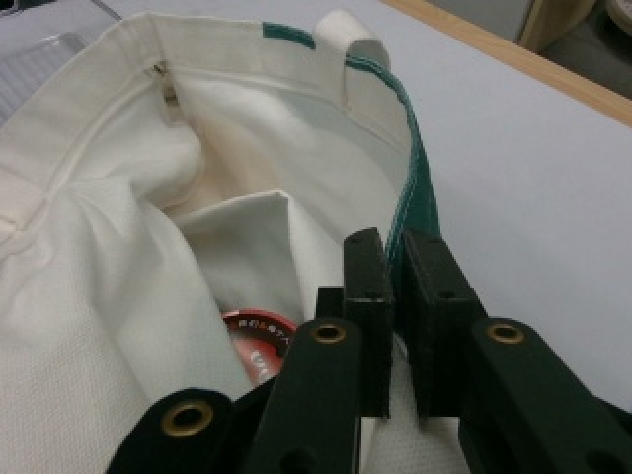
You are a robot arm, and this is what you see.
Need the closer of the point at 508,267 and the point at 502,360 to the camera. Comparing the point at 508,267 and the point at 502,360, the smaller distance from the camera belongs to the point at 502,360.
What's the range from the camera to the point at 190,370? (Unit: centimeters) The photo places the point at 190,370 at a depth of 16.7 cm.
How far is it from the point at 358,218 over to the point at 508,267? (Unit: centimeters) The distance of the point at 358,218 from the point at 508,267 is about 13.3 cm.
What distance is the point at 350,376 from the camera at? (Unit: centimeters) Measured from the camera, the point at 350,376 is 6.0 cm away.
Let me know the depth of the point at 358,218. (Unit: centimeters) The z-distance from the camera to the point at 358,218 is 21.7 cm.
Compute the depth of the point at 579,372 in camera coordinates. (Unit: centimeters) The estimated depth of the point at 579,372 from the camera is 24.1 cm.
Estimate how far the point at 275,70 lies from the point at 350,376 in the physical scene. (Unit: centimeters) Taking depth into account, the point at 350,376 and the point at 275,70 are 19.3 cm apart.
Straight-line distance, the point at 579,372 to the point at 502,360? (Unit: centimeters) The actual distance between the point at 579,372 and the point at 502,360 is close to 23.0 cm.
